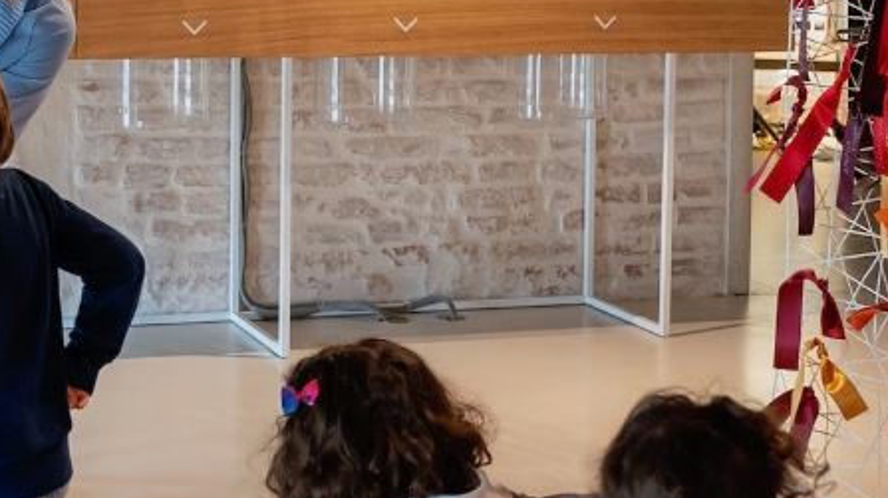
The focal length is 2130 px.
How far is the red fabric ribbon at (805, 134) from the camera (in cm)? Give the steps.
Endpoints: (855, 55), (763, 196)
True span ≈ 27.8 cm
Span in the image = √((855 − 763)² + (196 − 55)²) = 168 px
Distance = focal length × true span / span in the image = 2130 × 27.8 / 168 = 352.5 cm
